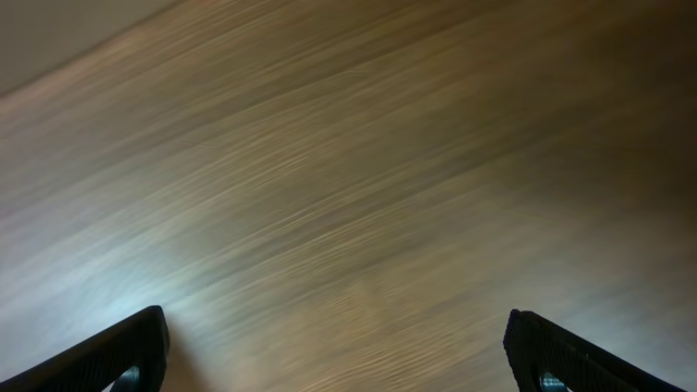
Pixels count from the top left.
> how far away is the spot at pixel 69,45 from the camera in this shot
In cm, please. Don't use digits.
Thirty centimetres
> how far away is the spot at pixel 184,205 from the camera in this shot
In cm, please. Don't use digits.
Thirty-one centimetres
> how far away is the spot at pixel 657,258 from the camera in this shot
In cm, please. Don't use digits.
Twenty-nine centimetres
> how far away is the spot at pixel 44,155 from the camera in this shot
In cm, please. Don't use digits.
Thirty-one centimetres
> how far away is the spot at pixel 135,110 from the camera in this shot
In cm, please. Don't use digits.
Thirty-one centimetres
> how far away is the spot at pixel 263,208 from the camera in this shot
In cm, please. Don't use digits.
Thirty centimetres
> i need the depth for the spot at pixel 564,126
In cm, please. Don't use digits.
Thirty centimetres
